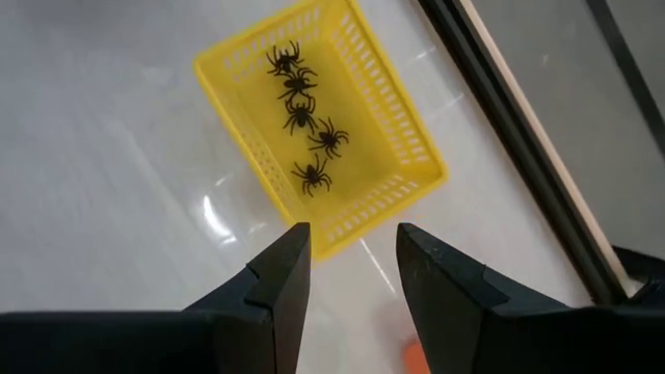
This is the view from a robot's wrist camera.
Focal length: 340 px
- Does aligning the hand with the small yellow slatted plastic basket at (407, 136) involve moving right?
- yep
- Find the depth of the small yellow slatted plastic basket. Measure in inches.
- 9.8 inches
